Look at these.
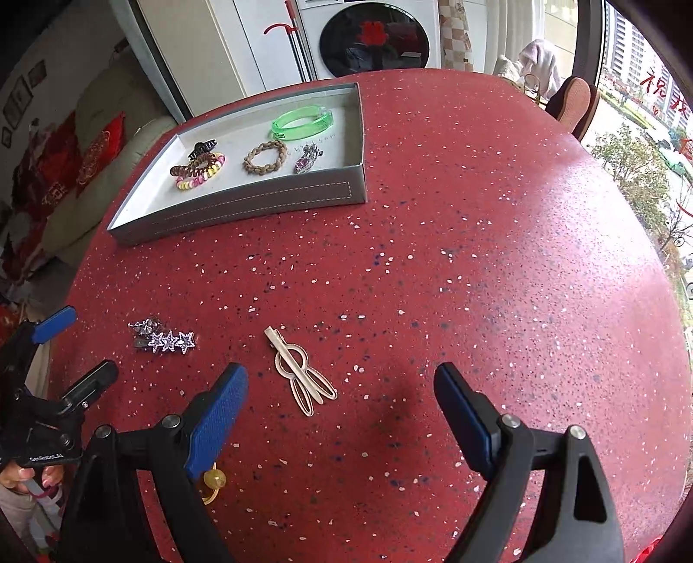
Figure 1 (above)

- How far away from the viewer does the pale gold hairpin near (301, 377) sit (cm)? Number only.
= 14.3
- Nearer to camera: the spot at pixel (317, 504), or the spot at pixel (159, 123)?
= spot at pixel (317, 504)
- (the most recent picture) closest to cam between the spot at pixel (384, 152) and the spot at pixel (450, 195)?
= spot at pixel (450, 195)
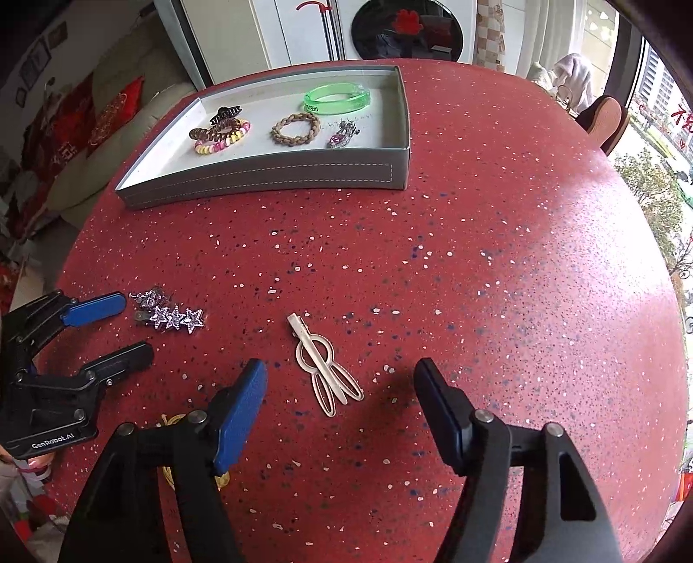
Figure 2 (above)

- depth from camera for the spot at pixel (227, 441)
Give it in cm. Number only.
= 6.6
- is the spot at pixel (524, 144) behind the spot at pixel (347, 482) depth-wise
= Yes.
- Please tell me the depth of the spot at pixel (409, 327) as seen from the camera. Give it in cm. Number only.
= 13.7
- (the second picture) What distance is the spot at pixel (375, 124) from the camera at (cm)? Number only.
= 21.4
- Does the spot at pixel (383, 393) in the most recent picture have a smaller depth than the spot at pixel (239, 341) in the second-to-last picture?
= Yes.
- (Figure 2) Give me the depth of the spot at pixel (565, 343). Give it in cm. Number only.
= 11.7
